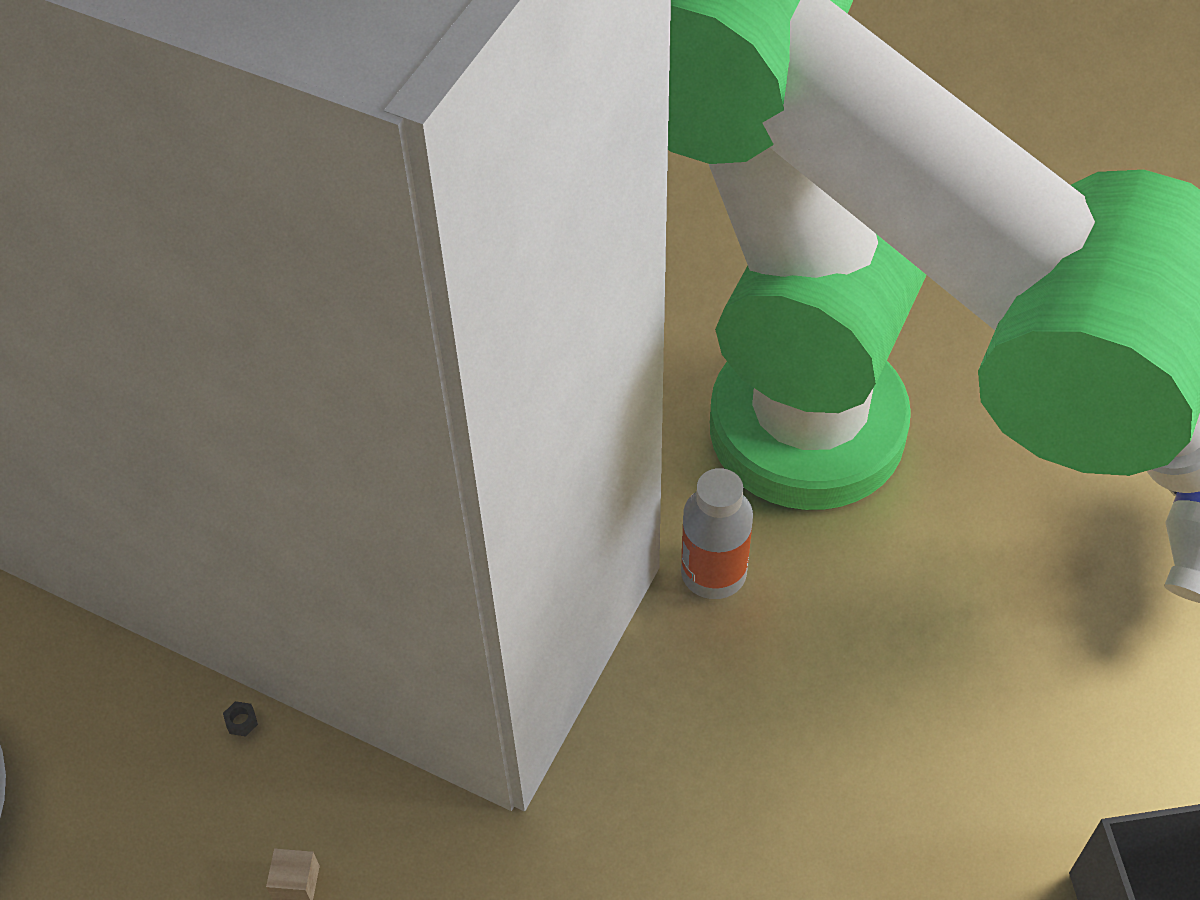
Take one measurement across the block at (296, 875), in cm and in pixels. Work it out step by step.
Actual size ≈ 2.9 cm
Opposite edges: (269, 873), (316, 877)
Apparent size = √((316 − 269)² + (877 − 873)²) = 47 px
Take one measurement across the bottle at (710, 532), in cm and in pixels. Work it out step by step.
Actual size ≈ 4.5 cm
Opposite edges: (682, 531), (750, 535)
Apparent size = √((750 − 682)² + (535 − 531)²) = 68 px
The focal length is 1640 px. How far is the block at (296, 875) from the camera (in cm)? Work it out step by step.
Depth = focal length × actual size ÷ apparent size = 1640 × 2.9 ÷ 47 = 101.2 cm
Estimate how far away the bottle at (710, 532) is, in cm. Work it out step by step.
Depth = focal length × actual size ÷ apparent size = 1640 × 4.5 ÷ 68 = 108.5 cm
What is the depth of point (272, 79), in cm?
56.9
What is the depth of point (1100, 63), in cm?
143.0
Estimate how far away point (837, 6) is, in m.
0.907
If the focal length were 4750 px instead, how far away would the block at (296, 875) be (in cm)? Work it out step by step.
Depth = focal length × actual size ÷ apparent size = 4750 × 2.9 ÷ 47 = 293.1 cm
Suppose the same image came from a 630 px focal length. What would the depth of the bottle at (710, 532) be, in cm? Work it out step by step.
Depth = focal length × actual size ÷ apparent size = 630 × 4.5 ÷ 68 = 41.7 cm
